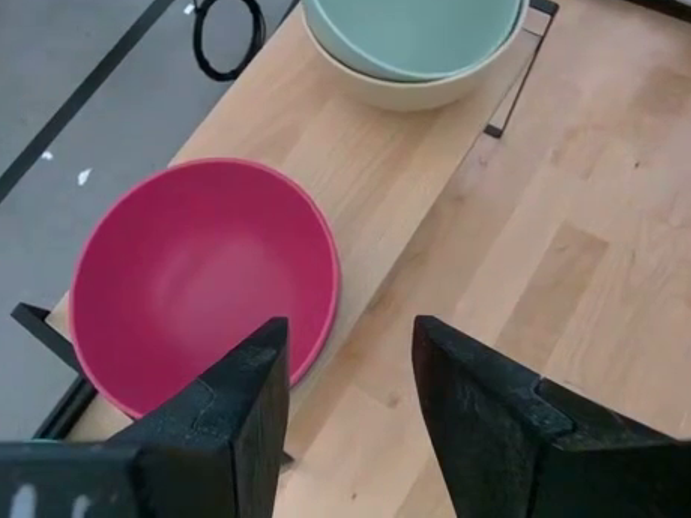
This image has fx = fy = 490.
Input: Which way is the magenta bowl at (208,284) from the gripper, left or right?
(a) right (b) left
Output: (b) left
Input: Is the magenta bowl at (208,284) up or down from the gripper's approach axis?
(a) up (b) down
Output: (b) down
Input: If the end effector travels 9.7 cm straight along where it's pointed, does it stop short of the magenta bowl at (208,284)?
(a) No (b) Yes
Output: (b) Yes
